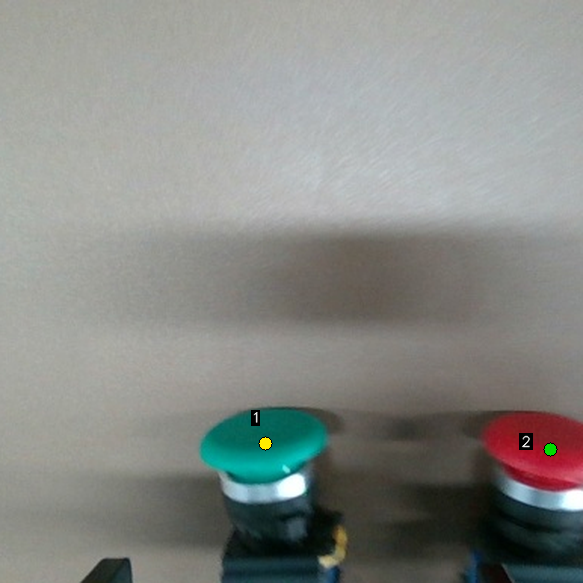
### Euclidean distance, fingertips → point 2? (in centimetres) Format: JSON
{"estimate_cm": 7.8}

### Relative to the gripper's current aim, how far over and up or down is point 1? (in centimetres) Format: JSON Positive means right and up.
{"right_cm": -1.4, "up_cm": 3.4}

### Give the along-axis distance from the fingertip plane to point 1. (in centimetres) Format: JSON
{"estimate_cm": 1.7}

